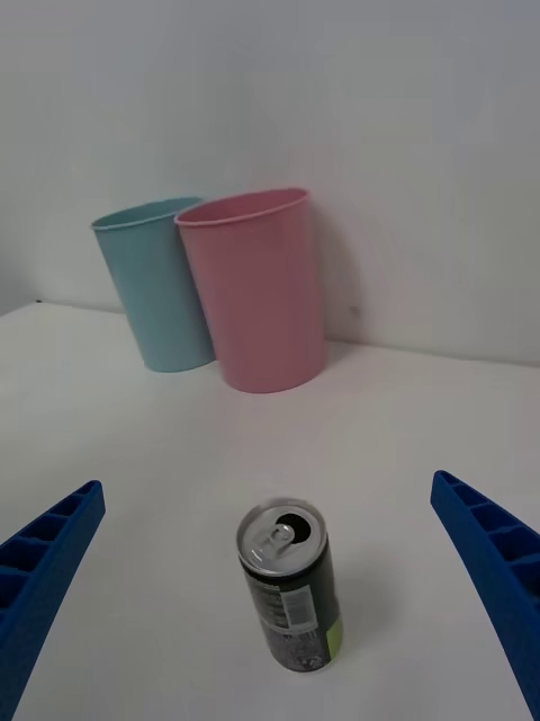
(1) Teleop here, how wide is the aluminum can so I can set the jaws? Measure in cm. Roughly is fine. Say it as you would aloud.
Solution: Five centimetres
(2) What is the maximum extent of the aluminum can? Measure in cm. Roughly is fine. Say it as you would aloud.
Solution: Eleven centimetres
